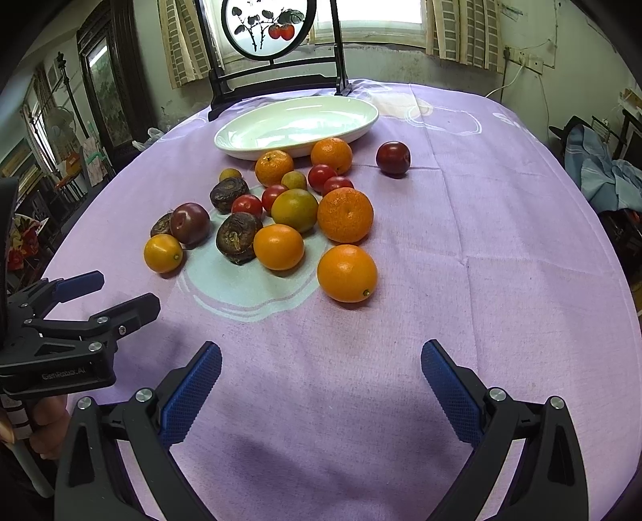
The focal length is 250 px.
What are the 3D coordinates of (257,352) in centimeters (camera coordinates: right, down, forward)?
(-4.2, 5.1, 15.1)

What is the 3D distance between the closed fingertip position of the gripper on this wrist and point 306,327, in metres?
0.03

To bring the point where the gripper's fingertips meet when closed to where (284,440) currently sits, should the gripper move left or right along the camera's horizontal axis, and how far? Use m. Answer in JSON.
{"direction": "left", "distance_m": 0.022}

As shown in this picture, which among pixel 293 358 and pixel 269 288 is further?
pixel 269 288

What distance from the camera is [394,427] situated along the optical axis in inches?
4.49

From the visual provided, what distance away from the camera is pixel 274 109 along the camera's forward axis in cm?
39.7

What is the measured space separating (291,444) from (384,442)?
52mm

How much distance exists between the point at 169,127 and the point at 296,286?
1.73 m

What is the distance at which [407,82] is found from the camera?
84.1 cm

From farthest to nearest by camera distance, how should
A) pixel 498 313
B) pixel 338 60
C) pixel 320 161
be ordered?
pixel 338 60 → pixel 320 161 → pixel 498 313

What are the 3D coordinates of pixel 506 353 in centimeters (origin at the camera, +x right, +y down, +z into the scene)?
(12.3, 5.4, 12.5)

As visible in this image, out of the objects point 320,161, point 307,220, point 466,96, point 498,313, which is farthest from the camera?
point 466,96

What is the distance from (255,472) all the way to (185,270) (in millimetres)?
175

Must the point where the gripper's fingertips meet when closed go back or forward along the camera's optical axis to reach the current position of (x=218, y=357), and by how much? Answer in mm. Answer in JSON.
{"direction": "back", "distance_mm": 23}

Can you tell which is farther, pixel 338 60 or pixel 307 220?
pixel 338 60

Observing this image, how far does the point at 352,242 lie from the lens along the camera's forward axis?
193mm

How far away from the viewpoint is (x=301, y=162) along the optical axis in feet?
0.94

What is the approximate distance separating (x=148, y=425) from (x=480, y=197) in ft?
1.00

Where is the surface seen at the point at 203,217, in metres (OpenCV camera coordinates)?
(-0.111, -0.052, 0.210)

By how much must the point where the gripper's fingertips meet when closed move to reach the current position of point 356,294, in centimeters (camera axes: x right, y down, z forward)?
(2.0, -2.3, 2.0)

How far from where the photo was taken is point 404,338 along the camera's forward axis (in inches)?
5.72

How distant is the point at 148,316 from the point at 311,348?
106 mm

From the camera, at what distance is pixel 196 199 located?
0.27 meters

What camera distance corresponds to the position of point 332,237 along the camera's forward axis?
7.53 inches

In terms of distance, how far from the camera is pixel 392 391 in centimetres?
12.7

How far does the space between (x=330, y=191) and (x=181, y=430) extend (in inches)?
7.94

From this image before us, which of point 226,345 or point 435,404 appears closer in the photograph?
point 435,404
